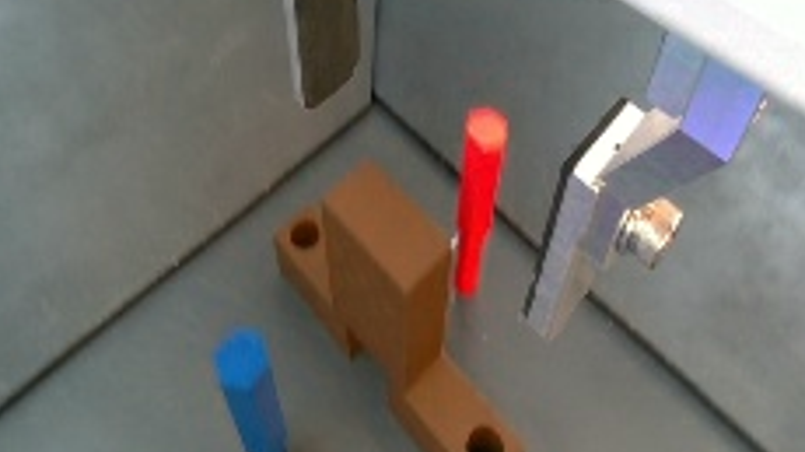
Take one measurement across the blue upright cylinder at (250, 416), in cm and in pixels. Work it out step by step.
True size ~ 1.9 cm
Opposite edges: (235, 420), (279, 410)
Size in pixels = sqrt((279 - 235)**2 + (420 - 410)**2) = 45 px
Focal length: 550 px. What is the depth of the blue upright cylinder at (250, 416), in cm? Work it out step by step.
Depth = focal length * true size / size in pixels = 550 * 1.9 / 45 = 23.2 cm
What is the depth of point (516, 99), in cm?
37.1
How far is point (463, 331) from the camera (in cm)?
35.2
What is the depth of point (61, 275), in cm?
33.1
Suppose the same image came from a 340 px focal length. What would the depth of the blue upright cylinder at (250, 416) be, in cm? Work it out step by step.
Depth = focal length * true size / size in pixels = 340 * 1.9 / 45 = 14.4 cm
